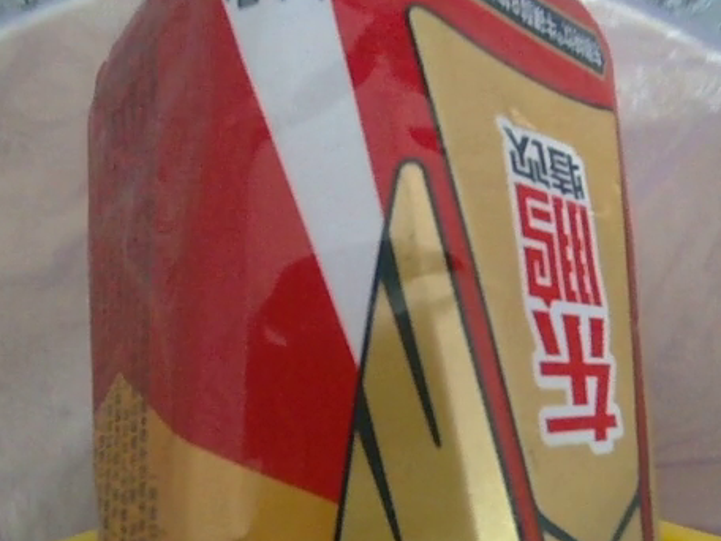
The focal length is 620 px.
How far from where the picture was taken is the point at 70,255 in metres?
0.185

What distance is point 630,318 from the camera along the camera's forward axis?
0.205 ft

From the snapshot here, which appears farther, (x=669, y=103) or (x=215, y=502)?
(x=669, y=103)

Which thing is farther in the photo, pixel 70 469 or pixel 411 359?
pixel 70 469

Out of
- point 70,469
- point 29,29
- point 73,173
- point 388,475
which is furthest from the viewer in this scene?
point 70,469

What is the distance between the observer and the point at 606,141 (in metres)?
0.066

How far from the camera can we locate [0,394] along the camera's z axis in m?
0.193

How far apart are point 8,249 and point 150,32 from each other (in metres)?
0.127

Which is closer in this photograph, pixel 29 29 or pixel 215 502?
pixel 215 502

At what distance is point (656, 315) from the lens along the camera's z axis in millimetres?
183

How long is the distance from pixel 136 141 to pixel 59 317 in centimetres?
15.6

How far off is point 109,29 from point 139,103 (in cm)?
9.7

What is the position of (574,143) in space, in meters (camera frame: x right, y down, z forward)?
(0.022, -0.013, 0.063)

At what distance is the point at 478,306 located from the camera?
0.050 meters

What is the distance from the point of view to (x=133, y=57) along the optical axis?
0.222ft

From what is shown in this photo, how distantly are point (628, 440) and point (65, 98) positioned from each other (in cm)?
14.1

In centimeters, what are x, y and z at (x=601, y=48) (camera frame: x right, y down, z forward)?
(2.7, -2.5, 7.0)

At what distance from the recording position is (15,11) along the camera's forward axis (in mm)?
305

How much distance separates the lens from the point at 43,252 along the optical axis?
17.7 cm

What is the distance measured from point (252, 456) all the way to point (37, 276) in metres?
0.158

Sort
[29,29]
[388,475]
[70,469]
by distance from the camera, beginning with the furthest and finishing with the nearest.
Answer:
[70,469] > [29,29] > [388,475]

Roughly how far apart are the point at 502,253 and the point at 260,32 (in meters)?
0.027

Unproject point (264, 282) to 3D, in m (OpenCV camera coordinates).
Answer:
(-0.008, 0.001, 0.049)
